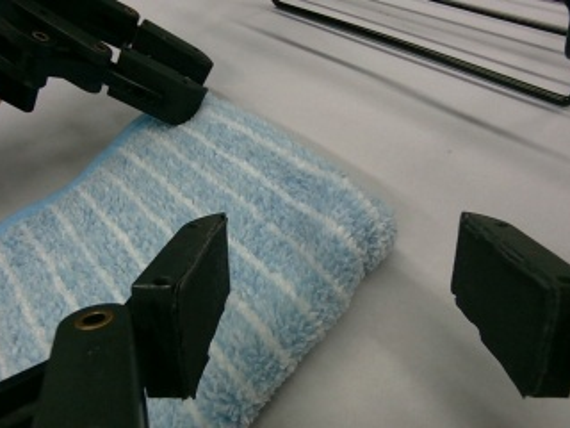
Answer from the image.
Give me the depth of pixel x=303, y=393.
0.126 meters or so.
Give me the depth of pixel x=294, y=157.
0.159 meters or so.
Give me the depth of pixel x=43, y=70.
0.167 meters or so.
